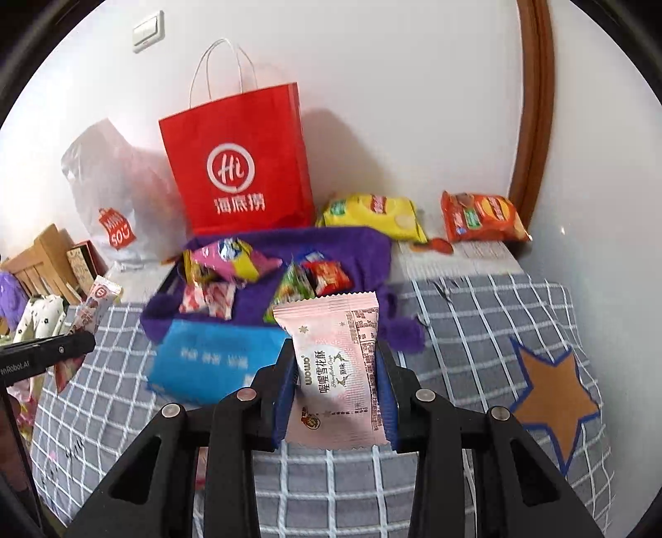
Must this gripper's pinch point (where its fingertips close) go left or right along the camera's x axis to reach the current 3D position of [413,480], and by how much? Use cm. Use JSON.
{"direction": "right", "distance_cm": 6.8}

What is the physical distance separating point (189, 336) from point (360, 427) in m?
0.208

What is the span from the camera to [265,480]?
0.175 meters

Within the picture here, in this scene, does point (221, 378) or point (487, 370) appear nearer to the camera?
point (221, 378)

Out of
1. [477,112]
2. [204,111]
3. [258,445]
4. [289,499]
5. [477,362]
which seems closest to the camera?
[258,445]

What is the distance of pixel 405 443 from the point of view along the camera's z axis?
64 mm

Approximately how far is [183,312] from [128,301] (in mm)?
188

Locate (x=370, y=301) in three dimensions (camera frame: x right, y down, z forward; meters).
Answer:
(0.017, 0.010, 0.124)

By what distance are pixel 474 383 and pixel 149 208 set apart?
561mm

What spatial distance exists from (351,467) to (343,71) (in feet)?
1.841

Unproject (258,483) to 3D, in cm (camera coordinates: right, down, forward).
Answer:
(-7.1, 18.5, 17.2)

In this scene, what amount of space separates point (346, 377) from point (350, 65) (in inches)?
18.96

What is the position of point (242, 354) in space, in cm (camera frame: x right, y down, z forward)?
(-8.6, 6.6, 21.6)

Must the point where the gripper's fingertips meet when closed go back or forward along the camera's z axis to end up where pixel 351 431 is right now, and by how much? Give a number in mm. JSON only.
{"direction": "back", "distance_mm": 29}

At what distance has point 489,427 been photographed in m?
0.059

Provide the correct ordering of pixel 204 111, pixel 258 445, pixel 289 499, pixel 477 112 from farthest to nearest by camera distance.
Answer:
pixel 477 112, pixel 204 111, pixel 289 499, pixel 258 445

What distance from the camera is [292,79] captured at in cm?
34.7

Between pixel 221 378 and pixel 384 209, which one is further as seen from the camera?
pixel 384 209

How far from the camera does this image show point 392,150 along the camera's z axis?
442 mm

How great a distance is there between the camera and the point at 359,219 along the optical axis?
421 mm

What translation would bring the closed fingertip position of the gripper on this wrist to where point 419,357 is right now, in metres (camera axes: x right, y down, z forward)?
(0.093, 0.049, 0.138)

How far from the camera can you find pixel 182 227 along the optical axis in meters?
0.430

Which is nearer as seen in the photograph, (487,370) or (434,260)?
(487,370)

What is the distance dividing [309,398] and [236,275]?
0.884 feet

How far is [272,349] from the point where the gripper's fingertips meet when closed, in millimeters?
111

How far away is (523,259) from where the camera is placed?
1.636ft

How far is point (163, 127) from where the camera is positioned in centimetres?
28.0
